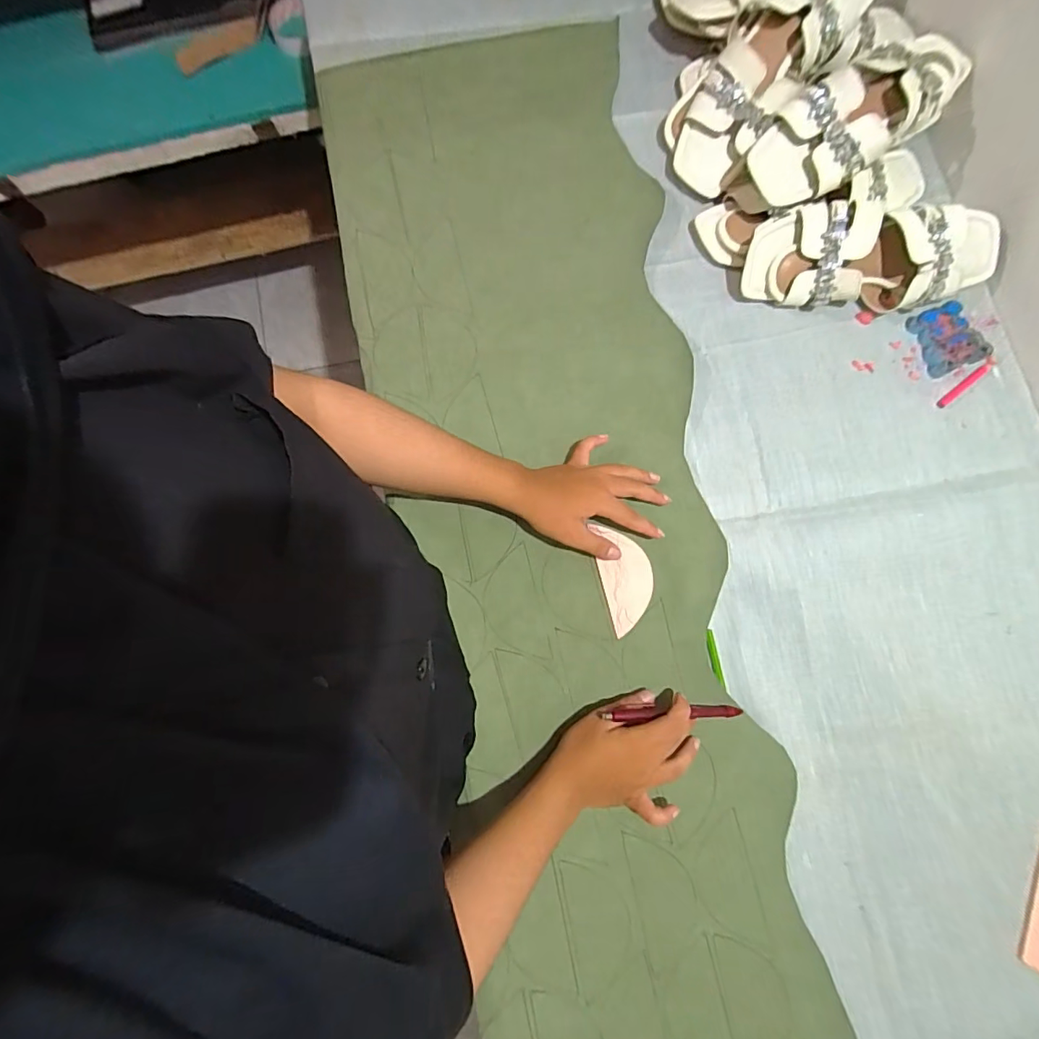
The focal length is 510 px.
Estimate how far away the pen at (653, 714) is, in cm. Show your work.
Opposite edges: (604, 717), (742, 710)
Real size across the line of sight ≈ 12.7 cm
Size in pixels = √((742 - 604)² + (717 - 710)²) = 138 px
Distance = focal length · real size / size in pixels = 510 · 12.7 / 138 = 46.9 cm
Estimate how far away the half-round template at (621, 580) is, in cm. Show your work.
Opposite edges: (593, 521), (622, 638)
Real size across the line of sight ≈ 12.1 cm
Size in pixels = √((622 - 593)² + (638 - 521)²) = 121 px
Distance = focal length · real size / size in pixels = 510 · 12.1 / 121 = 51.0 cm
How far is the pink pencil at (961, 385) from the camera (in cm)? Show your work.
Opposite edges: (937, 408), (992, 361)
Real size across the line of sight ≈ 7.6 cm
Size in pixels = √((992 - 937)² + (408 - 361)²) = 72 px
Distance = focal length · real size / size in pixels = 510 · 7.6 / 72 = 53.8 cm
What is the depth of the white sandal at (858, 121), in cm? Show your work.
Opposite edges: (753, 188), (961, 49)
Real size across the line of sight ≈ 25.0 cm
Size in pixels = √((961 - 753)² + (188 - 49)²) = 250 px
Distance = focal length · real size / size in pixels = 510 · 25.0 / 250 = 51.0 cm
